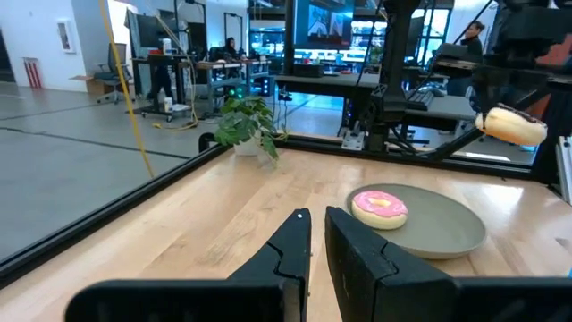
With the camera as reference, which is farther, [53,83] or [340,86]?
[53,83]

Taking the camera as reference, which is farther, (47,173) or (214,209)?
(47,173)

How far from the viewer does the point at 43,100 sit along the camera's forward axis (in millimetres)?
5010

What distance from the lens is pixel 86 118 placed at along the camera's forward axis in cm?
423.7

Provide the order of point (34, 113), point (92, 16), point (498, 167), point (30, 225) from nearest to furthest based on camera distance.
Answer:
point (498, 167)
point (30, 225)
point (34, 113)
point (92, 16)

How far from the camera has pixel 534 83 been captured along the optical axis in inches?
14.43

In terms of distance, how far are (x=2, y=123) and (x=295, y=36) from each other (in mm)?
4523

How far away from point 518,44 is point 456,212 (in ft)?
0.83

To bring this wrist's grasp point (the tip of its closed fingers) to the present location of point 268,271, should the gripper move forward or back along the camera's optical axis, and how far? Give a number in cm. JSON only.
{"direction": "back", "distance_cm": 4.9}

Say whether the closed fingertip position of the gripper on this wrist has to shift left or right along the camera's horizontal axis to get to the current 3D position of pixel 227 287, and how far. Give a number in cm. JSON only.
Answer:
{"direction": "left", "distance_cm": 1.8}

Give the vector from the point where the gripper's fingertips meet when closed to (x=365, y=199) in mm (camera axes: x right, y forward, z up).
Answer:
(114, 351, -37)

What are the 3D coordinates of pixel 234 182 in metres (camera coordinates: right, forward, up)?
(-0.105, 0.568, -0.037)

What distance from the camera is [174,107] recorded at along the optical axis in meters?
4.24

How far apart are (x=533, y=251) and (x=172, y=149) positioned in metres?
3.13

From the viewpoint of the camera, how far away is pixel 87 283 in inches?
12.35

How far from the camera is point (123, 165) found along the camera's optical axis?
273.7cm

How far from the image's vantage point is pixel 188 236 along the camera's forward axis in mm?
402

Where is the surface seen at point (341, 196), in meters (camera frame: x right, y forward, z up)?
(0.099, 0.538, -0.060)

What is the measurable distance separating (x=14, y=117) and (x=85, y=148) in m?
2.07

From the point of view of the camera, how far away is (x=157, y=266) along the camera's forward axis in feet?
1.12

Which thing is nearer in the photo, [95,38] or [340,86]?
[340,86]

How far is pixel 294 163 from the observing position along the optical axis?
2.242 feet

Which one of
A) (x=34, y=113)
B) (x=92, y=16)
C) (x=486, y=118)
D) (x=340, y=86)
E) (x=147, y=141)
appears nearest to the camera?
(x=486, y=118)

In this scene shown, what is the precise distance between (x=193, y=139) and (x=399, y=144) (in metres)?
3.13

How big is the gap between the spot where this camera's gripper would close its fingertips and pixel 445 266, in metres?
0.34

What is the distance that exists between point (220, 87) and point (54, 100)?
3.20 metres

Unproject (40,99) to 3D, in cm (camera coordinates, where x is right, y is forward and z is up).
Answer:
(-438.1, 506.1, 113.8)
